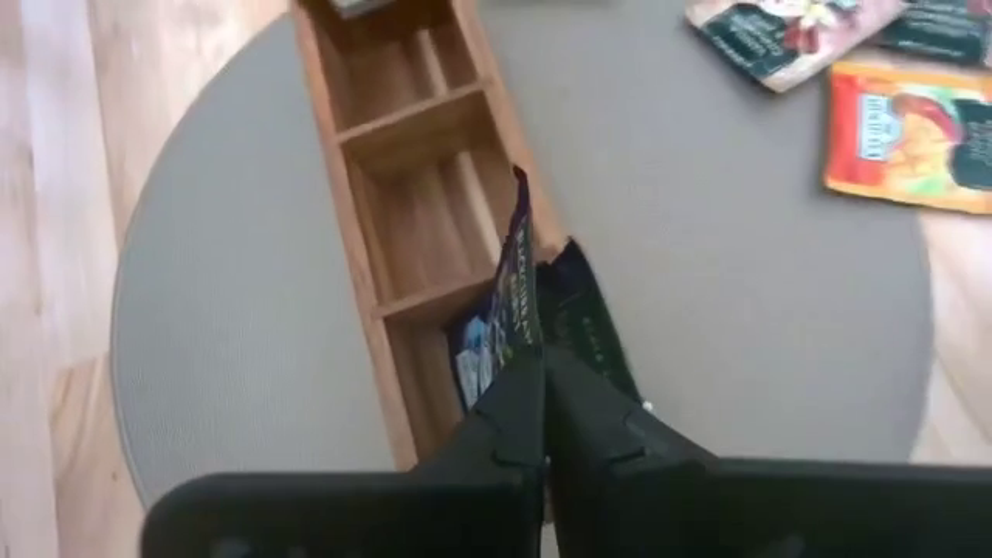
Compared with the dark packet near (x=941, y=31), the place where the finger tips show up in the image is lower.
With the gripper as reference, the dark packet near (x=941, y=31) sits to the right.
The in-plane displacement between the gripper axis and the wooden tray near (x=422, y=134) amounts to 4.0 centimetres left and 3.9 centimetres up.
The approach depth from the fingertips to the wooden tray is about 12.7 centimetres.
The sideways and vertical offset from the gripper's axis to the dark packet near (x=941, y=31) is 19.2 centimetres right and 8.2 centimetres up.
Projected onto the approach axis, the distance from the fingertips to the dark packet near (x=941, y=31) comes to 15.5 centimetres.
